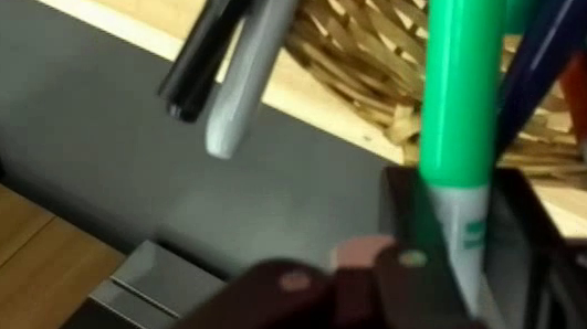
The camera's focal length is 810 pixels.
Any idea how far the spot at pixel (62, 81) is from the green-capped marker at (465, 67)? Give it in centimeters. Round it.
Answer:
236 centimeters.
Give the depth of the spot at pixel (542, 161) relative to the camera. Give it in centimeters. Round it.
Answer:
19 centimeters.
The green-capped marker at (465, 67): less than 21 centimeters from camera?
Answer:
Yes.
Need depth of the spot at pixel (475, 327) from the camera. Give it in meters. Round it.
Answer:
0.10 meters.
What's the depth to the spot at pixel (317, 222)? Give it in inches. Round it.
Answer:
84 inches.
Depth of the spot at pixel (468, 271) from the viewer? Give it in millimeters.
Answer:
156 millimeters.
